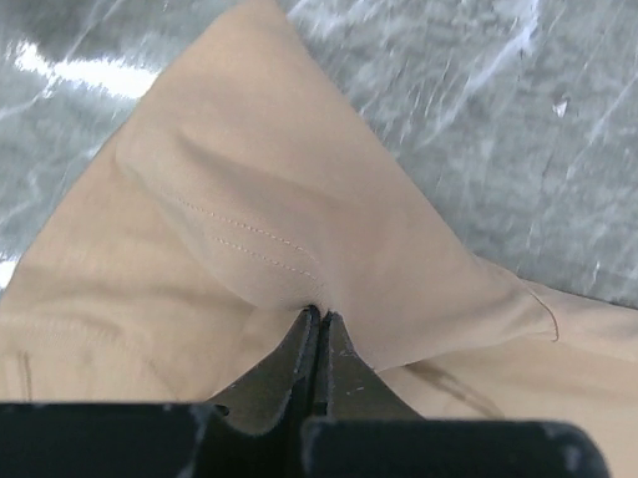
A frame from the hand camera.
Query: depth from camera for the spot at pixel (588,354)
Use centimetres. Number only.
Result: 28.1
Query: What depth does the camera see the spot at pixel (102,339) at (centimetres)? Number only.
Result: 23.3
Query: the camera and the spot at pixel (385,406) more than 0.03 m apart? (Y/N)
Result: Y.
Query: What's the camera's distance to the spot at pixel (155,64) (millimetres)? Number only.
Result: 220
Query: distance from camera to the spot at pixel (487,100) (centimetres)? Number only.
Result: 24.9
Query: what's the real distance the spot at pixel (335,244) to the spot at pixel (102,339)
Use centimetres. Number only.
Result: 11.9
